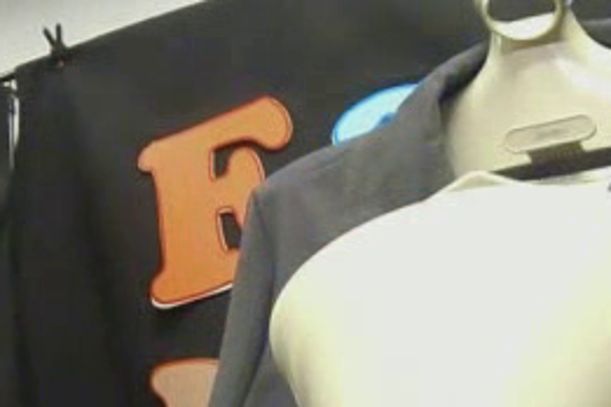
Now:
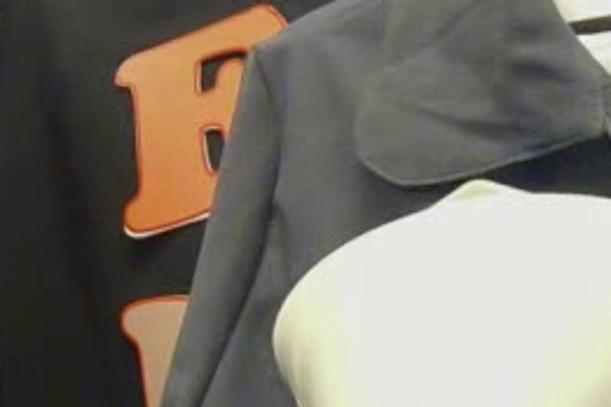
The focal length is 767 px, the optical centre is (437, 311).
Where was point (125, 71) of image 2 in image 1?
[146, 156]
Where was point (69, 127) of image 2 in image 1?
[96, 205]
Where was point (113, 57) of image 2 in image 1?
[135, 142]
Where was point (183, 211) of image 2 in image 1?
[203, 285]
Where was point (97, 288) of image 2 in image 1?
[127, 352]
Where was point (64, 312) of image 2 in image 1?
[98, 372]
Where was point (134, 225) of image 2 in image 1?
[160, 297]
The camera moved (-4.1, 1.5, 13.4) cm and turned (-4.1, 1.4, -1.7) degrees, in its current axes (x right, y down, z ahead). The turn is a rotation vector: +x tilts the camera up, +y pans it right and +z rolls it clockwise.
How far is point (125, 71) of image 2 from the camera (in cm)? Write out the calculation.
In image 1: (146, 156)
Lens distortion: too large to triangulate
Depth ≈ 107.3 cm
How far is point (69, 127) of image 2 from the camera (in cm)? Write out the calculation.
In image 1: (96, 205)
Lens distortion: too large to triangulate
Depth ≈ 109.6 cm
